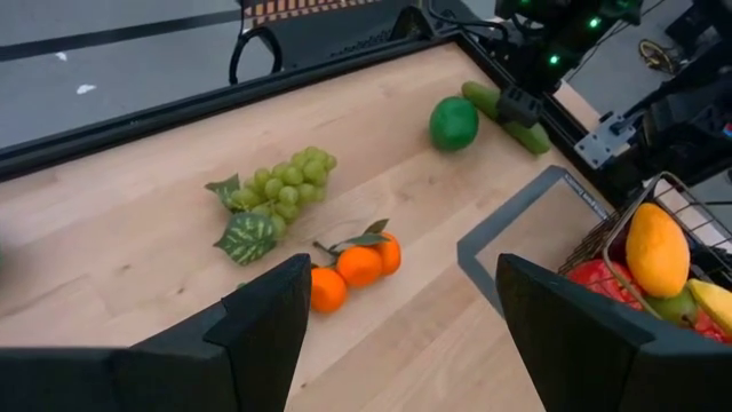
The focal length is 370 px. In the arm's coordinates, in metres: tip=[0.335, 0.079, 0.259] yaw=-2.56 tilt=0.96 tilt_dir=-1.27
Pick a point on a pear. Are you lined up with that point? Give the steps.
Pear: pixel (677, 308)
Spot straight below the gripper: (272, 382)
Offset right in the picture ≈ 0.405 m
Offset up in the picture ≈ 0.075 m
Picture right, in the arm's axes = (cos(yaw), sin(yaw)) = (cos(-2.56), sin(-2.56)) = (-0.836, -0.549)
Picture up, in the arm's axes = (-sin(yaw), cos(yaw)) = (0.549, -0.836)
Move = offset right · picture right + offset up · picture up = 0.405 · (-0.836, -0.549) + 0.075 · (0.549, -0.836) = (-0.297, -0.285) m
New position = tip + move = (0.335, 0.079) + (-0.297, -0.285) = (0.038, -0.206) m
Distance to move = √((-0.297)² + (-0.285)²) = 0.412 m
Lined up (within 0.02 m)? 0.412 ≥ 0.02, so no
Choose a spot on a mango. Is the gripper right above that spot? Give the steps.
Mango: pixel (657, 246)
Spot straight below the gripper: (272, 382)
Offset right in the picture ≈ 0.379 m
Offset up in the picture ≈ 0.135 m
Picture right, in the arm's axes = (cos(yaw), sin(yaw)) = (cos(-2.56), sin(-2.56)) = (-0.836, -0.549)
Picture up, in the arm's axes = (-sin(yaw), cos(yaw)) = (0.549, -0.836)
Move = offset right · picture right + offset up · picture up = 0.379 · (-0.836, -0.549) + 0.135 · (0.549, -0.836) = (-0.243, -0.321) m
New position = tip + move = (0.335, 0.079) + (-0.243, -0.321) = (0.092, -0.242) m
Distance to move = √((-0.243)² + (-0.321)²) = 0.403 m
Lined up (within 0.02 m)? 0.403 ≥ 0.02, so no
